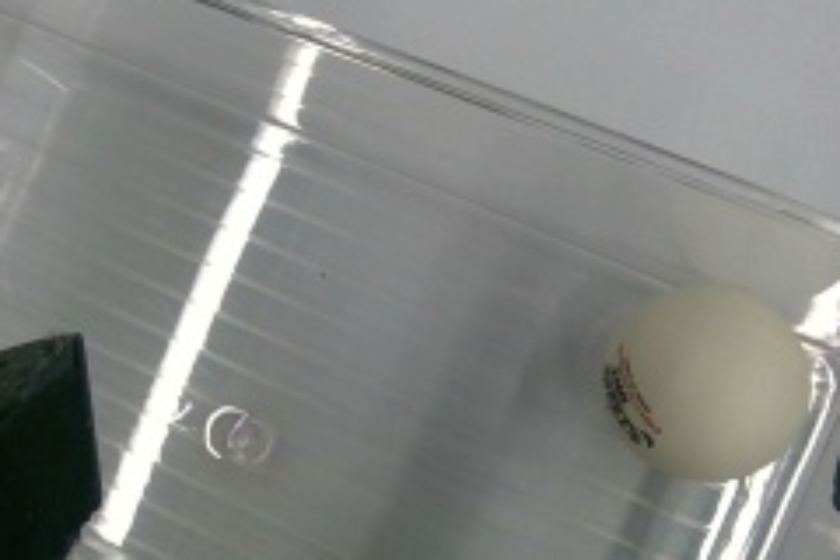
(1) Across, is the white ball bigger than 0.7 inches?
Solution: yes
